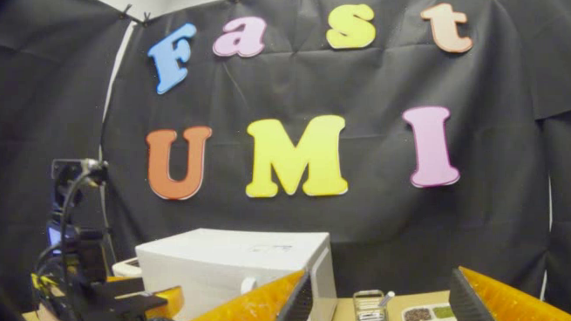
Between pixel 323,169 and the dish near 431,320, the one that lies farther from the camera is pixel 323,169.
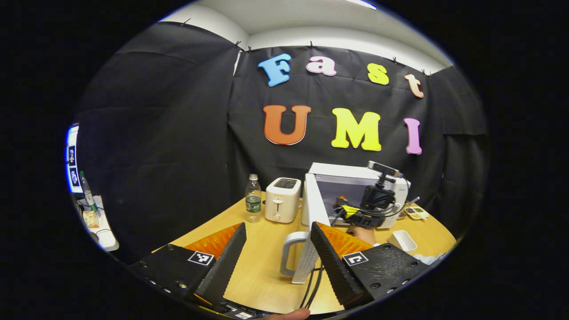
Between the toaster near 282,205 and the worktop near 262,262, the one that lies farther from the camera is the toaster.
